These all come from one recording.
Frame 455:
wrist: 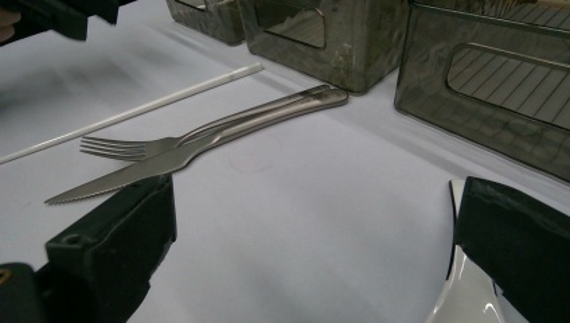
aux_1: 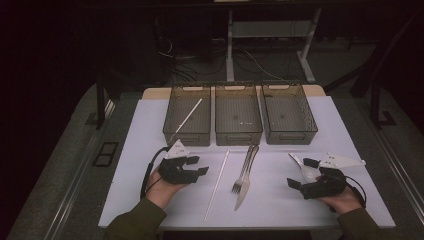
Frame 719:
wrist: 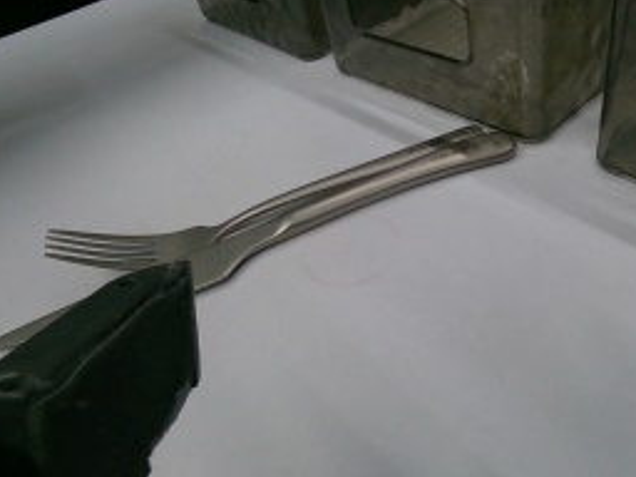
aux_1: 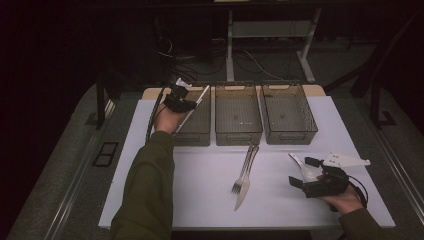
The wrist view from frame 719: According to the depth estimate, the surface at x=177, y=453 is 18 centimetres from the camera.
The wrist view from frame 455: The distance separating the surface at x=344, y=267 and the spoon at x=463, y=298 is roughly 5 centimetres.
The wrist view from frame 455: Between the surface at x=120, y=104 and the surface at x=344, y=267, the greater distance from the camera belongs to the surface at x=120, y=104.
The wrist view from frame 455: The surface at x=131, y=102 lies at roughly 28 centimetres from the camera.
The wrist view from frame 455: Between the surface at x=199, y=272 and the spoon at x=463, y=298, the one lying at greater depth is the surface at x=199, y=272.
